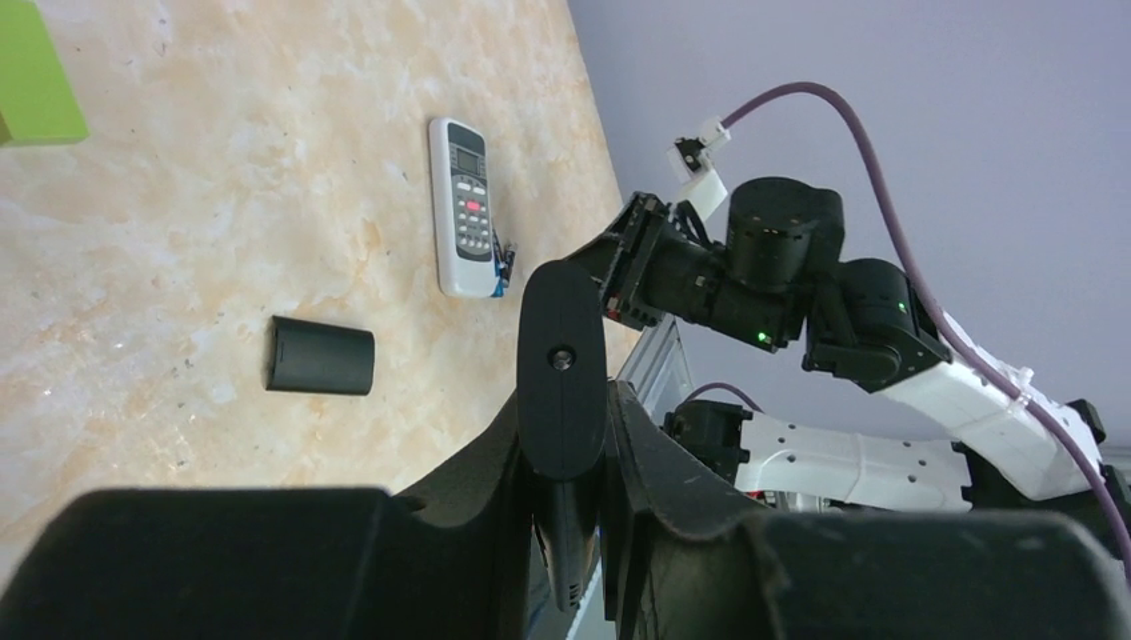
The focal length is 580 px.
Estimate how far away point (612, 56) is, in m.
0.726
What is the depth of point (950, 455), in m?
0.509
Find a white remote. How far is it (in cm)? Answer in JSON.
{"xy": [464, 240], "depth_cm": 42.8}
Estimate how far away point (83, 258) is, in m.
0.233
